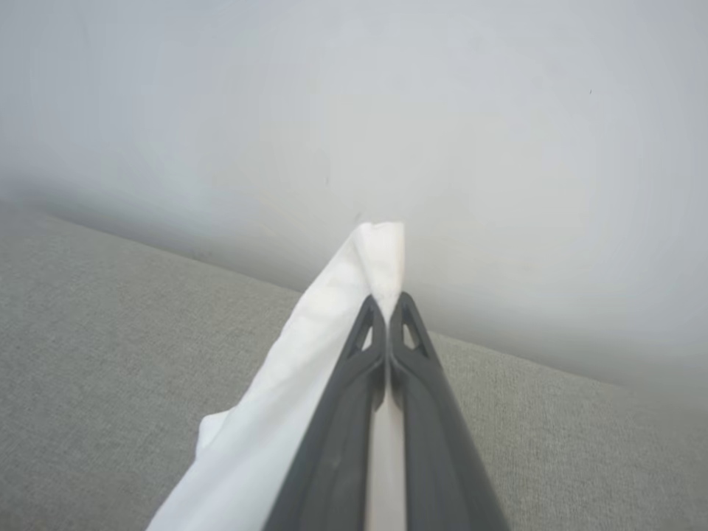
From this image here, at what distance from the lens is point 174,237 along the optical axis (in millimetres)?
526

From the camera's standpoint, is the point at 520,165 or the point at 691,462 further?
the point at 520,165

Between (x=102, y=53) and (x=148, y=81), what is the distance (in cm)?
4.9

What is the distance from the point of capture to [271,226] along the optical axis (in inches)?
17.27

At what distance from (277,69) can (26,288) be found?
26.2 centimetres

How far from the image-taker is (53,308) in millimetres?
281

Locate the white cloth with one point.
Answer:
(342,295)

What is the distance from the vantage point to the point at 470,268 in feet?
1.218

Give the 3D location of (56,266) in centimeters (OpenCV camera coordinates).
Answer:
(-24.3, 0.2, 31.8)

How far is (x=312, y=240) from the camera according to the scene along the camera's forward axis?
42.7cm

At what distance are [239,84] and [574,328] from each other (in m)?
0.415

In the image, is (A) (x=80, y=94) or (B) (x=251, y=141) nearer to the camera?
(B) (x=251, y=141)

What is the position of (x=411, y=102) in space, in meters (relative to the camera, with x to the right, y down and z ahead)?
(0.045, -0.129, 0.290)

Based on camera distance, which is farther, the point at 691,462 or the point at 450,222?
the point at 450,222

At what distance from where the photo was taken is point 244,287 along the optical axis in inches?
11.91

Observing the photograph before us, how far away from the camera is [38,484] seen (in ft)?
0.623

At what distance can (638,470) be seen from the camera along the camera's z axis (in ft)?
0.605

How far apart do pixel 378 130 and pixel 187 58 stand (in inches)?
7.04
